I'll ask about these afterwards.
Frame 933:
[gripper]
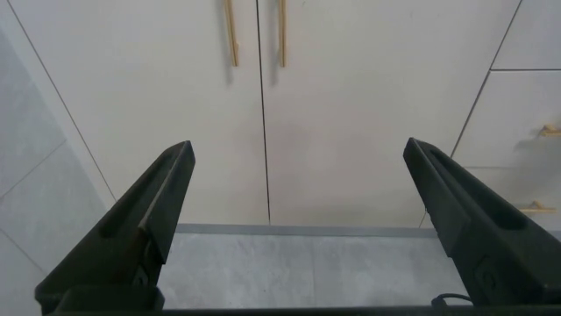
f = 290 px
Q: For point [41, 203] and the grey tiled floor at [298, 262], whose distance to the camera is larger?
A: grey tiled floor at [298, 262]
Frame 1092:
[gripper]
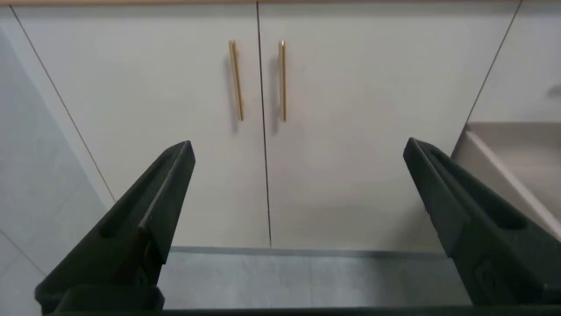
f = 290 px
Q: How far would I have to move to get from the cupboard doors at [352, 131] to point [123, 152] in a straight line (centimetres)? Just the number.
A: 50.0
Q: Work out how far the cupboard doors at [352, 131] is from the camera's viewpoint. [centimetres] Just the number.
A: 58.3
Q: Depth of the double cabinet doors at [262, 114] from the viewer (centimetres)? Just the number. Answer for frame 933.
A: 56.8
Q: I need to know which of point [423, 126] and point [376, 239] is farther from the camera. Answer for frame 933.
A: point [376, 239]
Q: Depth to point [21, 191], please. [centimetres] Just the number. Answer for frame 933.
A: 53.1
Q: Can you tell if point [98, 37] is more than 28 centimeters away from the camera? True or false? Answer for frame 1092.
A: true
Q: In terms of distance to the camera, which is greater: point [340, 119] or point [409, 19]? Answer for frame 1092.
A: point [340, 119]
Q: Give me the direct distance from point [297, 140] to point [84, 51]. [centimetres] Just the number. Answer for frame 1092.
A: 42.2
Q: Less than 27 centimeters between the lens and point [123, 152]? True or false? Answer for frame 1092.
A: false
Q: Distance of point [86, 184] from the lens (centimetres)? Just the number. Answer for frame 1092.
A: 68.2
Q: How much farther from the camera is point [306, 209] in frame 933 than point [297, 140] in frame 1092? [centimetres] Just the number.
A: 13.8
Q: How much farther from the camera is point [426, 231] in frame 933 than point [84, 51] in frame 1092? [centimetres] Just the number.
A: 34.2
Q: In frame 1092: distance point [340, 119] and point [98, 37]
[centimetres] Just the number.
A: 45.3
